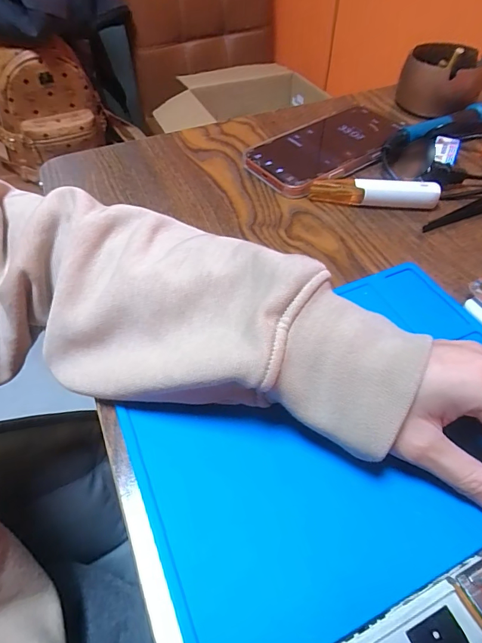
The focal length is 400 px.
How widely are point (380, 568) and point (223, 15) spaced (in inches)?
51.79

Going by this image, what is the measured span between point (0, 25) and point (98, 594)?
916 millimetres

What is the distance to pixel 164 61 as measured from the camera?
107.1 centimetres

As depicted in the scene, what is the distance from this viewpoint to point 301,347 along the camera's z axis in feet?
0.61

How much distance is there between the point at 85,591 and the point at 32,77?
0.86m

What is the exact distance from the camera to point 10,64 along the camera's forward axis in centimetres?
74.8

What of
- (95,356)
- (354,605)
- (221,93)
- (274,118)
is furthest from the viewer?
(221,93)

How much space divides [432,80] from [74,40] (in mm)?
843

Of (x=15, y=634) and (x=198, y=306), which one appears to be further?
(x=15, y=634)

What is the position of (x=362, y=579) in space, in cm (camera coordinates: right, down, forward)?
(5.4, 11.4, 17.6)

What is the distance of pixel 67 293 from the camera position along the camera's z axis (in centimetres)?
22.0

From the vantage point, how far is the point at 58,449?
407mm

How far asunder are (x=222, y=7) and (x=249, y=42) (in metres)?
0.11

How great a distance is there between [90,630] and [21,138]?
0.89 m

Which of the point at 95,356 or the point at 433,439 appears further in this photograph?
the point at 95,356

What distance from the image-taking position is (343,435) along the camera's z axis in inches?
7.23

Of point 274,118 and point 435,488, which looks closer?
point 435,488

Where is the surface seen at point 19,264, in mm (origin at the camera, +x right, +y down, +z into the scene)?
(-125, -32, 226)

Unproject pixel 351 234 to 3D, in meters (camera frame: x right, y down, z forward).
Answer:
(0.089, -0.070, 0.324)

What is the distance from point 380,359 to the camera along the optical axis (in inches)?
7.16

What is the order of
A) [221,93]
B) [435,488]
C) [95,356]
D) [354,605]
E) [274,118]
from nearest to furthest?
[354,605], [435,488], [95,356], [274,118], [221,93]

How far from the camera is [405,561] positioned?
17.9cm

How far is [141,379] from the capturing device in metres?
0.20
